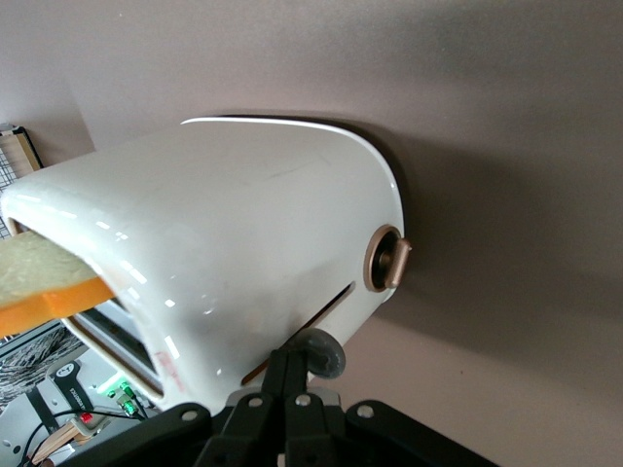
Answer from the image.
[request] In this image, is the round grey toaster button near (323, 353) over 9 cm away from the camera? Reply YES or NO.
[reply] YES
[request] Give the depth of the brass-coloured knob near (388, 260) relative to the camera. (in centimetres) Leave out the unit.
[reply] 21.4
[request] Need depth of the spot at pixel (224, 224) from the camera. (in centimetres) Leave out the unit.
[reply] 15.2
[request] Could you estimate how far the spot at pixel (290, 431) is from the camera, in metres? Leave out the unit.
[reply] 0.093
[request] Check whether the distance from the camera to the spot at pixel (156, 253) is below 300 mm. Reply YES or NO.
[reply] YES
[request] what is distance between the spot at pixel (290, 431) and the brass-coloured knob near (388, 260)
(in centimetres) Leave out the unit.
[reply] 13.4
